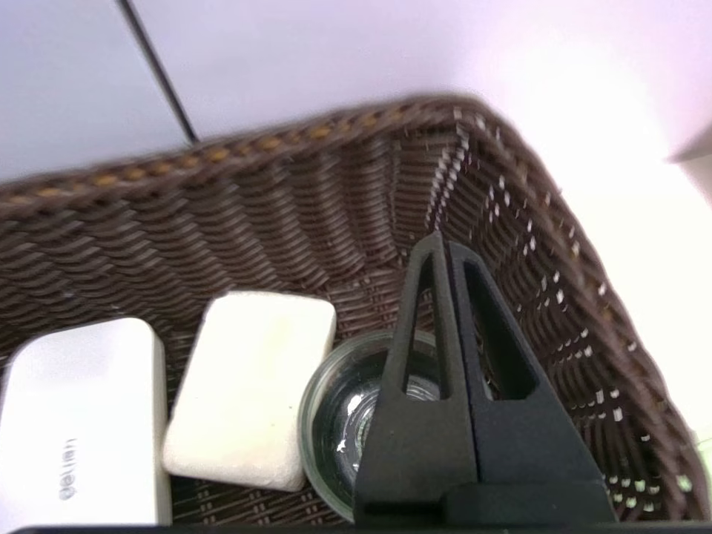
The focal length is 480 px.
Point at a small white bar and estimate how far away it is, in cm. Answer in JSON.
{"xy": [249, 389], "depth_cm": 20.8}
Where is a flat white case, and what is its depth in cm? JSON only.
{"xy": [75, 426], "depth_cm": 19.5}
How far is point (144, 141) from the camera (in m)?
0.181
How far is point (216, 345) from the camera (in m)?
0.217
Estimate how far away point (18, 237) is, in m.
0.180
